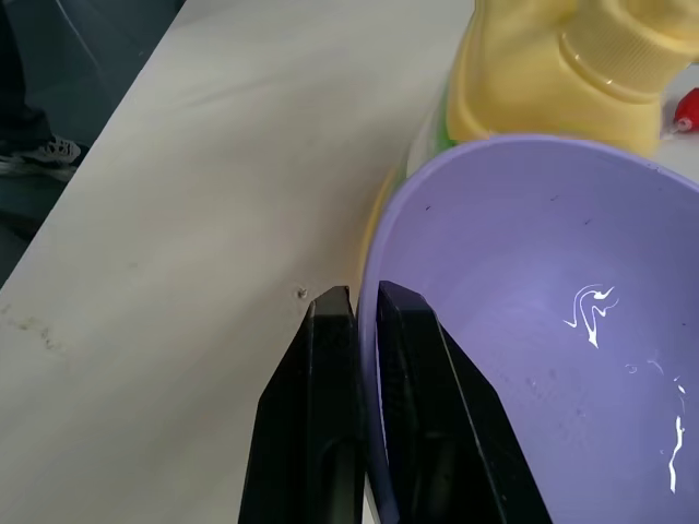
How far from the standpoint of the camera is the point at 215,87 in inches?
11.62

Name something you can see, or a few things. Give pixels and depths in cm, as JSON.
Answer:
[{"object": "bowl", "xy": [523, 329], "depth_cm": 13.7}]

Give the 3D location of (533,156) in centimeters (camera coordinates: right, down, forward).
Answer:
(5.3, -2.9, 12.0)

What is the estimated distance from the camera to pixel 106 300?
8.41 inches

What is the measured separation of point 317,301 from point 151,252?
178 millimetres

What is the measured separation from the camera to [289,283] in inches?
9.26

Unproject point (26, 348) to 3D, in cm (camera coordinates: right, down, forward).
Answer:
(-14.6, 4.0, 19.6)

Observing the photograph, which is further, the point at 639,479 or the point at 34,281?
the point at 34,281

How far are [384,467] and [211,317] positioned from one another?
166 millimetres

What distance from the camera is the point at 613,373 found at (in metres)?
0.136

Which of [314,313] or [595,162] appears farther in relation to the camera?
[595,162]

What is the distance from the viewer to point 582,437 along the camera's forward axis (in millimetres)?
128

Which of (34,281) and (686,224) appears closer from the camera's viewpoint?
(686,224)

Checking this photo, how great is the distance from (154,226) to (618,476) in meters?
0.232

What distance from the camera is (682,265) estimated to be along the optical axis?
0.133 meters

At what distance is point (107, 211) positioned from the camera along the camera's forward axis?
23.6cm

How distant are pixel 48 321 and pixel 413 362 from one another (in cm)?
20.4

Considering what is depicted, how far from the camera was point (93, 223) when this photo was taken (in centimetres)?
23.1
